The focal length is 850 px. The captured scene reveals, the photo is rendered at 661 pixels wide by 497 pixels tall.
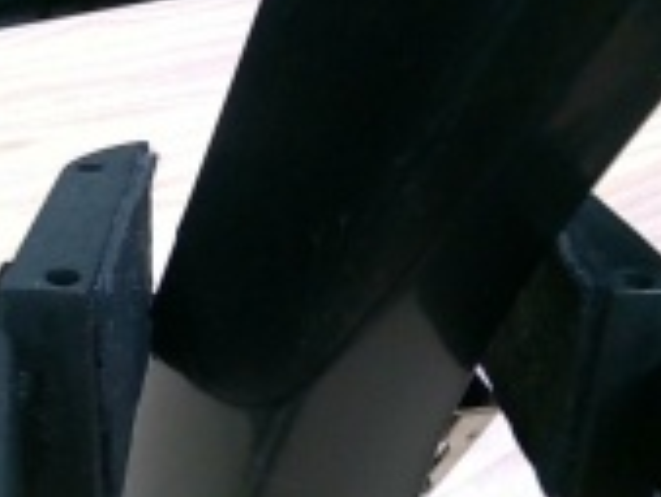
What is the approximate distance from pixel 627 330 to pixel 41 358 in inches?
2.14

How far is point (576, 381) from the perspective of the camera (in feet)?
0.276

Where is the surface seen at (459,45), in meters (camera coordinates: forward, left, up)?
(0.068, -0.010, 0.016)

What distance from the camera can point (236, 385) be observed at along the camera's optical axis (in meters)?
0.086

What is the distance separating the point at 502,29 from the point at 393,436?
43mm

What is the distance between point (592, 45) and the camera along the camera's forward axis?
68 mm

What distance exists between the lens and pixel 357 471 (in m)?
0.090

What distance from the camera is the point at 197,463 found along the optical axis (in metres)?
0.092

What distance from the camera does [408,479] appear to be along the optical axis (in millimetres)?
94

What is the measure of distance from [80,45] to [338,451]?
0.421m

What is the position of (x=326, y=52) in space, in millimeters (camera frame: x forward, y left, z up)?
(73, 0, 17)

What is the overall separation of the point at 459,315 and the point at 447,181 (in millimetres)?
16

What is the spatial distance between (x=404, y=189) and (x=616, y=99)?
0.063 ft

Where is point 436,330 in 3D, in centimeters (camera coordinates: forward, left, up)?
(8.3, -1.0, -0.8)

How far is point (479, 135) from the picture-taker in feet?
0.235

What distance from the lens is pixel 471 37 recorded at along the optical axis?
0.068 meters

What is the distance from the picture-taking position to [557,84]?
2.74 inches
